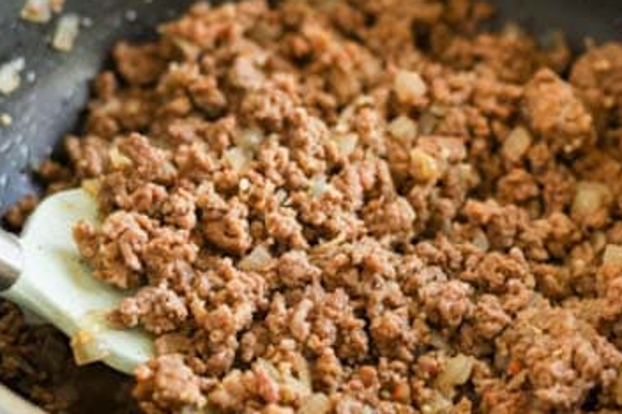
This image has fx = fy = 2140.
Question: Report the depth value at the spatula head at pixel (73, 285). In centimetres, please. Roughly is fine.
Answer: 66

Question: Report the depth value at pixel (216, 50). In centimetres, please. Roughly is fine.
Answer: 75

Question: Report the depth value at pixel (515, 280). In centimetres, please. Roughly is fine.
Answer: 67

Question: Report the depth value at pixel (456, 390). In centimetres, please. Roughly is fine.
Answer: 65

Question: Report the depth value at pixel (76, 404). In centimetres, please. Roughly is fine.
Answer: 66

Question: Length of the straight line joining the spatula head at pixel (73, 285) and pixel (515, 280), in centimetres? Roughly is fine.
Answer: 14

